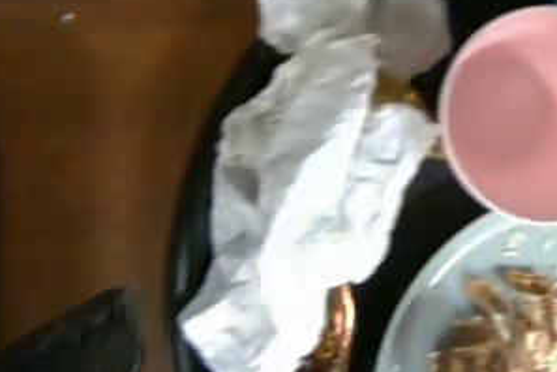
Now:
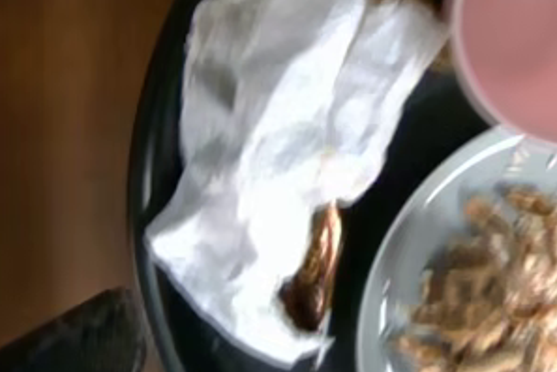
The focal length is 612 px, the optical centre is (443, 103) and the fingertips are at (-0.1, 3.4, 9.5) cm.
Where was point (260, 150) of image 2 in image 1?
[280, 238]
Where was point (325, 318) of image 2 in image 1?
out of view
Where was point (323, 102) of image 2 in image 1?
[334, 194]
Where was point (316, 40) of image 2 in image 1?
[326, 141]
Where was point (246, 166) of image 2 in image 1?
[268, 253]
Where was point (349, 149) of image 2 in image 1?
[358, 234]
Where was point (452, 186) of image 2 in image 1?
[454, 270]
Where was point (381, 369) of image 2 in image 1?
out of view
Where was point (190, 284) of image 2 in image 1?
[218, 366]
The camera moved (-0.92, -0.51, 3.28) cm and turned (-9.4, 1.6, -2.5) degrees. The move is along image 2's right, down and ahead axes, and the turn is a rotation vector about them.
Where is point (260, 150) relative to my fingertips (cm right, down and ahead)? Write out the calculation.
Match in image 1: (280, 238)
Lens distortion: small
Without the rotation = (280, 238) rotated by (9.4, -1.6, 2.5) degrees = (262, 129)
Disparity in y = 129 - 150 = -21 px
Pixels from centre = 129 - 103 = 26 px
Depth = (focal length * move down - pixels from centre * move ahead) / disparity = (612 * (-0.51) - 26 * 3.28) / (-21) = (-312.12 - 85.28) / (-21) = -397.4 / (-21) = 18.9 cm
Right of the camera = (x - centre x) * depth / focal length = (260 - 443) * 18.9 / 612 = -5.7 cm
Down from the camera = (y - centre y) * depth / focal length = (150 - 103) * 18.9 / 612 = 1.5 cm
From the fingertips = (right, down, depth) - fingertips = (-5.7, 1.5, 18.9) - (-0.1, 3.4, 9.5) = (-5.6, -1.9, 9.4) cm
Would closing now pinch that exact spot? no
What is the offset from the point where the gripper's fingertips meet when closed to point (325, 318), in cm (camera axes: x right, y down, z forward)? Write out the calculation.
Match in image 1: out of view, so can't triangulate
Estimated depth ≈ 23.8 cm
Right of the camera = (x - centre x) * depth / focal length = (325 - 443) * 23.8 / 612 = -4.6 cm
Down from the camera = (y - centre y) * depth / focal length = (318 - 103) * 23.8 / 612 = 8.4 cm
From the fingertips = (right, down, depth) - fingertips = (-4.6, 8.4, 23.8) - (-0.1, 3.4, 9.5) = (-4.5, 5.0, 14.3) cm
Would closing now pinch that exact spot? no
